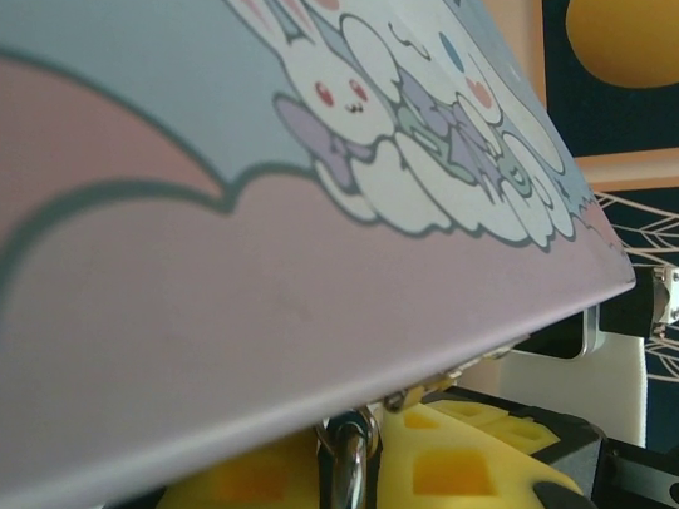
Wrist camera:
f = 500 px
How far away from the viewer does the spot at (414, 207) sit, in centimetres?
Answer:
Roughly 7.5cm.
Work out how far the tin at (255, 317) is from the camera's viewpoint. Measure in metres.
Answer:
Depth: 0.047m.
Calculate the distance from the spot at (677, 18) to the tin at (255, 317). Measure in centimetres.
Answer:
Roughly 65.2cm.
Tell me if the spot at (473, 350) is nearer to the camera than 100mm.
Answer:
yes
